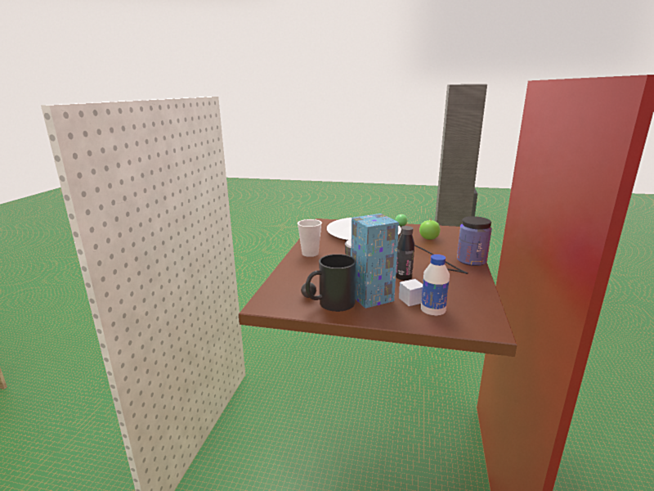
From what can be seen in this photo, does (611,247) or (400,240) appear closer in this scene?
(611,247)

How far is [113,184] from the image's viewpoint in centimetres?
98.5

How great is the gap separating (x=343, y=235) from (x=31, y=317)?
6.952 feet

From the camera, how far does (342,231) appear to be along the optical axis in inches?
54.53

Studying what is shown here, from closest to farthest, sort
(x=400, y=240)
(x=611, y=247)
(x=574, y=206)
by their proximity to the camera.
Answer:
(x=611, y=247) < (x=574, y=206) < (x=400, y=240)

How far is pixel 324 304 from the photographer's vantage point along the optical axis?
904 mm

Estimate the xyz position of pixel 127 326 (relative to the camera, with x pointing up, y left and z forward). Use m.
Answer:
(-0.212, 0.522, 1.070)

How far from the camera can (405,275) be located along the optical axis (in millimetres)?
1034

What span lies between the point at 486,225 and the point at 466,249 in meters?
0.082

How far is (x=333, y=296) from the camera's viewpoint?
88.6 centimetres

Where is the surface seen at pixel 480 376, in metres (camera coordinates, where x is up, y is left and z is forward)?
(-0.599, -0.700, 1.872)

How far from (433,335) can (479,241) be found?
0.385m

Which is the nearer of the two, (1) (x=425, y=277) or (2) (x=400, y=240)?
(1) (x=425, y=277)

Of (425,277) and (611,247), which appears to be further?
(425,277)

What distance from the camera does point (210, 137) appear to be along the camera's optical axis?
142.8cm

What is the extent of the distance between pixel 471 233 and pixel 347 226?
0.464 meters

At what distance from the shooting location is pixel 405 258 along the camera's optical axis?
1.017m

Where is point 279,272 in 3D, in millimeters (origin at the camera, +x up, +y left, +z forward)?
(-73, 125, 1088)

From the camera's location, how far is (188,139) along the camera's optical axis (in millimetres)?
1292

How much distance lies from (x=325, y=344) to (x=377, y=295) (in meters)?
1.278

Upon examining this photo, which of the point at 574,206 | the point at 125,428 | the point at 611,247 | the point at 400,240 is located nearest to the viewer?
the point at 611,247

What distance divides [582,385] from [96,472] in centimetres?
197.6

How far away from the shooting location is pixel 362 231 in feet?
2.834
